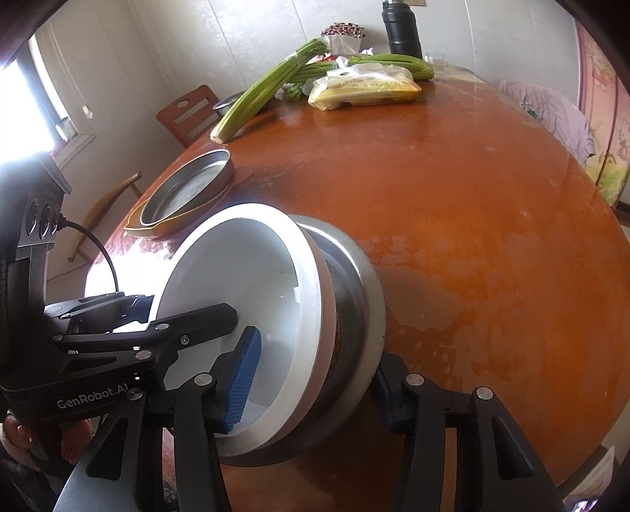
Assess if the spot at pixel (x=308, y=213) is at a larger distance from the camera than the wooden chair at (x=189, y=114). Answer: No
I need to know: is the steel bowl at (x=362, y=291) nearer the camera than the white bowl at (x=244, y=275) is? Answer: Yes
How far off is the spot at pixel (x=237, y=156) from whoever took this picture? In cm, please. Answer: 36.5
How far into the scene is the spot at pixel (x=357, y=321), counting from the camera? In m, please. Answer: 0.095
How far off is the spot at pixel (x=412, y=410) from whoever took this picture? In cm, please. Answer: 6.5
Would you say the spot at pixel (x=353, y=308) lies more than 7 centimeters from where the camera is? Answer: Yes
